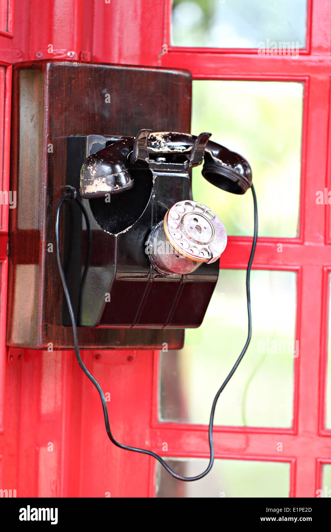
viewer distance to the vintage black telephone @ <146, 238>: 35.0 inches
depth at the dark wood backboard @ <45, 177>: 37.2 inches
the window glass pane @ <260, 144> depth value: 42.1 inches
nearest pick (the surface at <108, 186>, the surface at <0, 436>): the surface at <108, 186>
